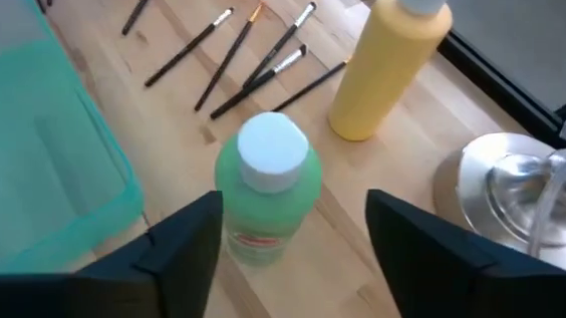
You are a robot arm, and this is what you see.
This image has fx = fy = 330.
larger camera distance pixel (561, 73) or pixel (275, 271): pixel (561, 73)
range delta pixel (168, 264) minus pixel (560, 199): -169 mm
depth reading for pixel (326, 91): 338 mm
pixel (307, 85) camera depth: 338 mm
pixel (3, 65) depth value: 311 mm
